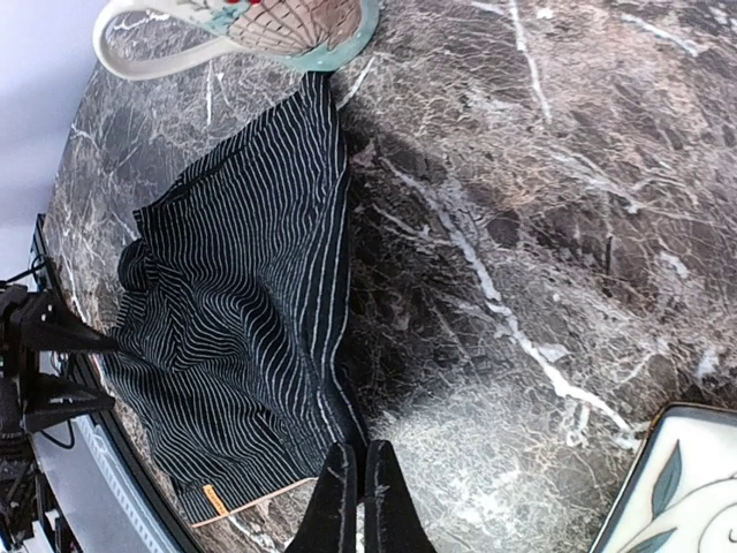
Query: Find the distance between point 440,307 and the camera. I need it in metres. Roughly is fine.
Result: ~0.19 metres.
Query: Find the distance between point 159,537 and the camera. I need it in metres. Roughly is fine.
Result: ~0.33 metres.
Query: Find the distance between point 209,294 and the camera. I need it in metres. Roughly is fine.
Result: ~0.26 metres.
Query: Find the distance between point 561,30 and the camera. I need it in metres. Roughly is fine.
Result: ~0.15 metres.
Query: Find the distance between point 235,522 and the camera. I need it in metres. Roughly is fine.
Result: ~0.26 metres.
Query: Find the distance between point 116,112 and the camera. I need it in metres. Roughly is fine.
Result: ~0.37 metres.
